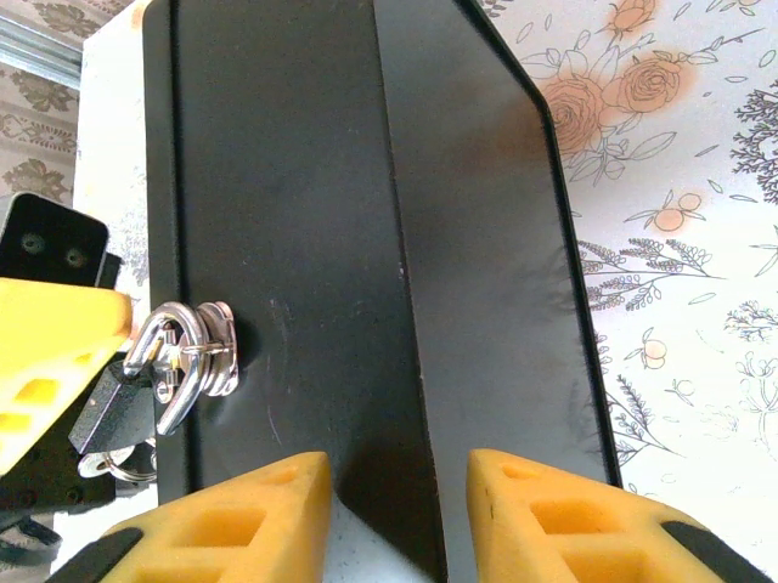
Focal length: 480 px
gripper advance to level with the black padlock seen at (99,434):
7.3 cm
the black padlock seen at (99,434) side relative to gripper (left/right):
Left
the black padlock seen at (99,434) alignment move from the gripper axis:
11.5 cm left and 5.6 cm down
